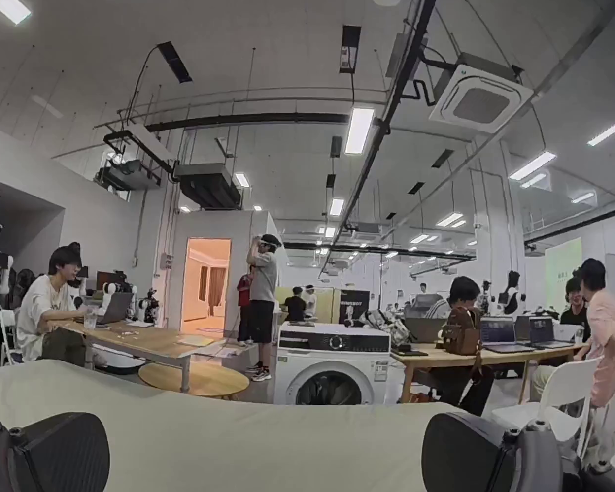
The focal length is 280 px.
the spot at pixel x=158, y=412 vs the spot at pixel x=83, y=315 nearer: The spot at pixel x=158, y=412
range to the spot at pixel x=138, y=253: 557 cm
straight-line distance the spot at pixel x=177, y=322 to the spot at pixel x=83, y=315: 519 cm
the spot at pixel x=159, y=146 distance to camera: 411 cm
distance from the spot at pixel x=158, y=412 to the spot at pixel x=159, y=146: 452 cm
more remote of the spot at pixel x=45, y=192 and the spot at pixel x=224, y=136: The spot at pixel x=224, y=136
